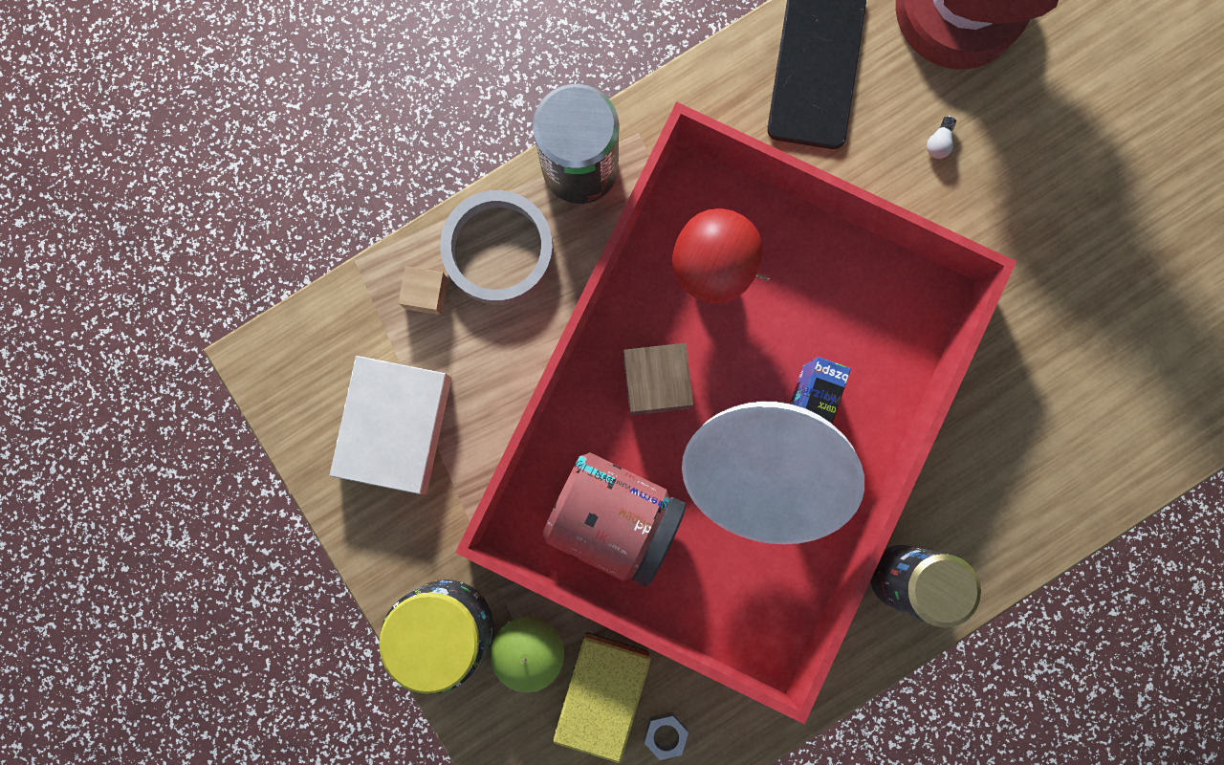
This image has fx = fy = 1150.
(1) Out of the block near x=658, y=379 and point x=534, y=142, which is closer in?
(A) point x=534, y=142 (B) the block near x=658, y=379
Solution: (B)
(2) Could you work out the distance between the sponge near x=602, y=697 and the cube near x=423, y=290?
(A) 1124 millimeters (B) 639 millimeters (C) 1976 millimeters (D) 363 millimeters
Solution: (D)
(3) How far off is the block near x=658, y=379 from point x=1139, y=402?
(A) 415 millimeters (B) 264 millimeters
Solution: (A)
(4) Please tell me the depth of the sponge near x=602, y=697 as seen from the camera.
(A) 924 millimeters (B) 278 millimeters (C) 152 millimeters (D) 507 millimeters
Solution: (A)
(5) Could you check if point x=960, y=12 is closer to the camera than 2200 millimeters?
(A) Yes (B) No
Solution: (A)
(6) Report the depth value at the bulb near x=942, y=139.
(A) 980 millimeters (B) 4492 millimeters (C) 2098 millimeters
Solution: (A)
(7) Give the depth of the cube near x=423, y=290 relative to the camera.
(A) 2905 millimeters (B) 1668 millimeters (C) 958 millimeters (D) 5059 millimeters
Solution: (C)
(8) How far away does point x=561, y=501 sit from the point where this was shot?
(A) 894 millimeters (B) 557 millimeters
Solution: (A)
